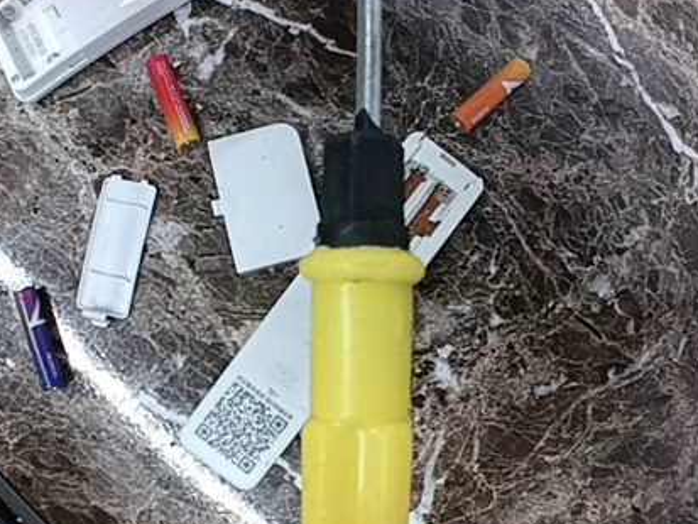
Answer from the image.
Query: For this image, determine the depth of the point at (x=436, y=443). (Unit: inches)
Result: 8.9 in
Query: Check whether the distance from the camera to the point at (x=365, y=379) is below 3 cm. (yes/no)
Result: No
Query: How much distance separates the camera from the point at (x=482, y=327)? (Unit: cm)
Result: 23.2 cm
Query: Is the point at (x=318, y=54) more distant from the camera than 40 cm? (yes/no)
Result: No
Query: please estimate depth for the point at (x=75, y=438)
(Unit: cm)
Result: 21.7 cm
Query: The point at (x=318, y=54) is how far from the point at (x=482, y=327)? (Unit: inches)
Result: 5.3 in
